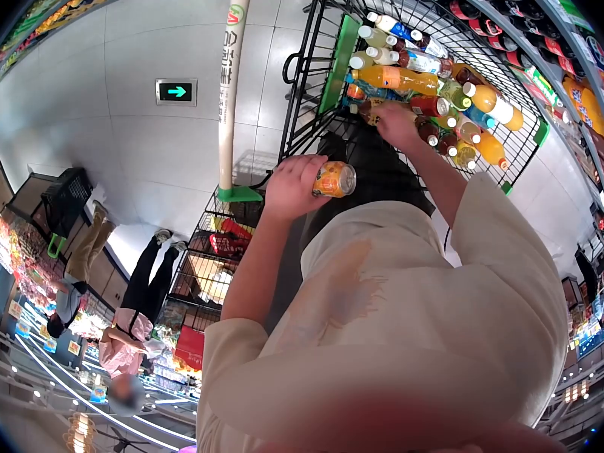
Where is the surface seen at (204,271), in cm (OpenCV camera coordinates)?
(-52.3, 23.9, 114.5)

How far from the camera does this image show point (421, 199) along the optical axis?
21.31 inches

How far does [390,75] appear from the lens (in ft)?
1.644

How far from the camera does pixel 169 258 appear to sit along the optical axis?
2079mm

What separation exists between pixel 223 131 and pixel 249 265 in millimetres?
238

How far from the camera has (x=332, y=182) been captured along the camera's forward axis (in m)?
0.383

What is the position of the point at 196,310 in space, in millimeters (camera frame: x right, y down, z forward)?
(-794, 630, 1535)

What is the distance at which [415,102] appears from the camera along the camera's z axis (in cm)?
56.2

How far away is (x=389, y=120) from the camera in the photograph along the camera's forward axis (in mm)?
490

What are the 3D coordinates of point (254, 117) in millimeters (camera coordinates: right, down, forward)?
(-274, -641, 1227)

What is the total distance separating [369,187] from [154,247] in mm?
2209

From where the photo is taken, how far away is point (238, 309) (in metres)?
0.398

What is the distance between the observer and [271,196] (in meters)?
0.435

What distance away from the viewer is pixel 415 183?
560 mm
